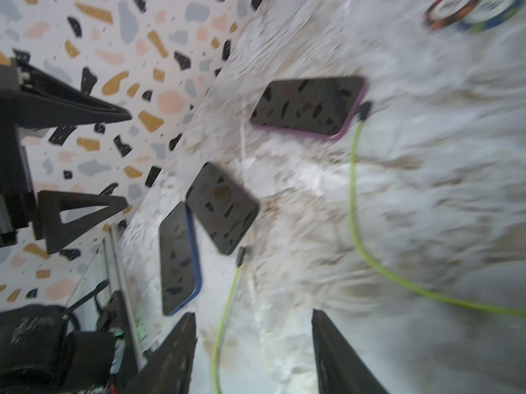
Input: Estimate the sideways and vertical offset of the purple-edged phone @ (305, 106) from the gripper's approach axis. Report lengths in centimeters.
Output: Right by 6 centimetres; up by 6 centimetres
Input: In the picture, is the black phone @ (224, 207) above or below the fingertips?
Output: Above
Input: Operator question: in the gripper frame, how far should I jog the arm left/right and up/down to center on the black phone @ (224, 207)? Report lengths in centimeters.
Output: Left by 4 centimetres; down by 5 centimetres
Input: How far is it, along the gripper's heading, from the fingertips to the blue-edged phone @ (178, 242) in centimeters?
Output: About 20 centimetres
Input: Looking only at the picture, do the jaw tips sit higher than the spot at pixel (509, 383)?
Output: Yes
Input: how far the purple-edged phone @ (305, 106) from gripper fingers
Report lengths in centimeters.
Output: About 23 centimetres
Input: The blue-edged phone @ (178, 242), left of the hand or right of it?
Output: Left
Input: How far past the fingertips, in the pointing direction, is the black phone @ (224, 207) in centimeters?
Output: About 19 centimetres
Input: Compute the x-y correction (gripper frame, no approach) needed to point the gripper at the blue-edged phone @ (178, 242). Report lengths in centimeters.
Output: Left by 11 centimetres; down by 11 centimetres
